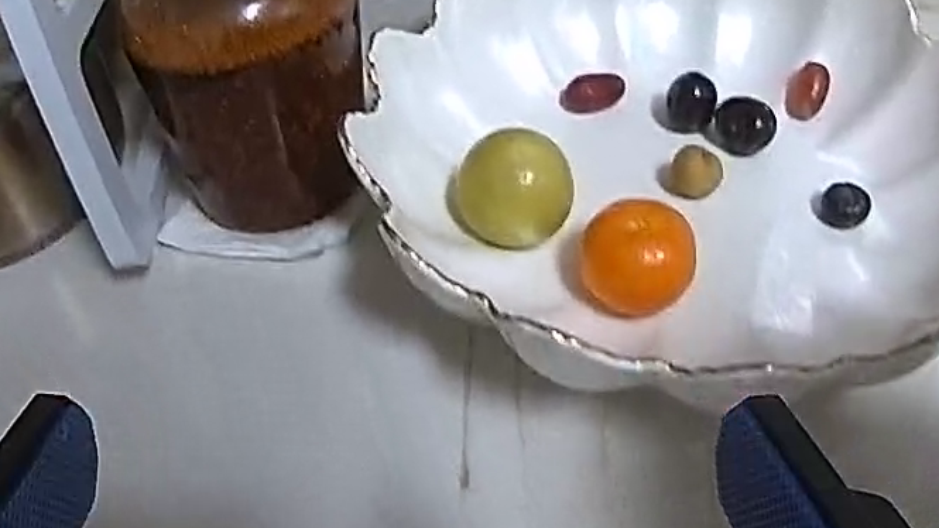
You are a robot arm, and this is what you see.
(1) After a horizontal flip of the image, would the small tan fruit at column 695, row 172 sit on the left side of the green round fruit at column 511, row 187?
Solution: yes
(2) From the camera's view, which side of the small tan fruit at column 695, row 172 should I push, left or right, to slide it away from the green round fruit at column 511, row 187?
Solution: left
(3) To tow the rack at column 65, row 37 toward the nearer side edge of the picture, do you pull it right?
Solution: no
